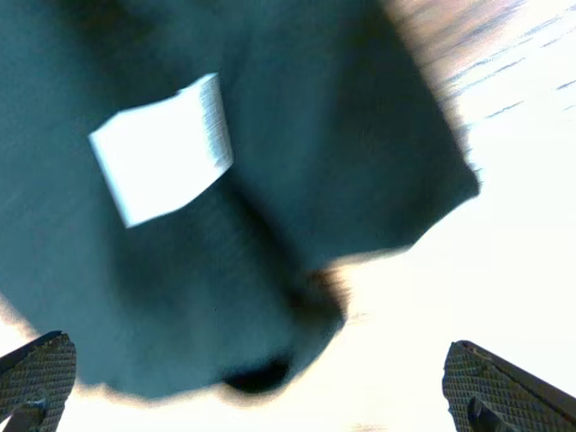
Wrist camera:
Depth reading at point (221, 111)? Reply in plain English.
Answer: Point (221, 111) sits 14.1 cm from the camera.
Please determine whether point (276, 358) is closer to the camera than point (489, 162). (Y/N)
Answer: N
Is point (492, 144) less than 30 cm out from the lens? (Y/N)
Answer: Y
distance from camera to point (407, 187)? Reply in plain English.
Answer: The distance between the lens and point (407, 187) is 14.2 cm.
Please tell me the depth of point (234, 114) as seen from the camera. Reply in plain English.
Answer: Point (234, 114) sits 14.2 cm from the camera.
